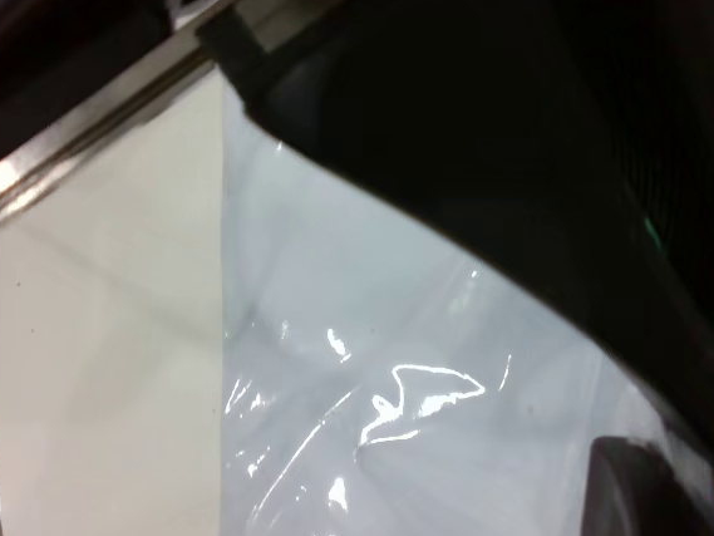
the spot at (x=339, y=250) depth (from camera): 274 mm
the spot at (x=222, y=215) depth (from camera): 306 mm
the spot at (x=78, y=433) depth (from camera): 317 mm
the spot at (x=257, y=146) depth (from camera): 306 mm
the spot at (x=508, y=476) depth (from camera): 224 mm
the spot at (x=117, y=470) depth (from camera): 301 mm
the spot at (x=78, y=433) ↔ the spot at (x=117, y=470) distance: 29 mm
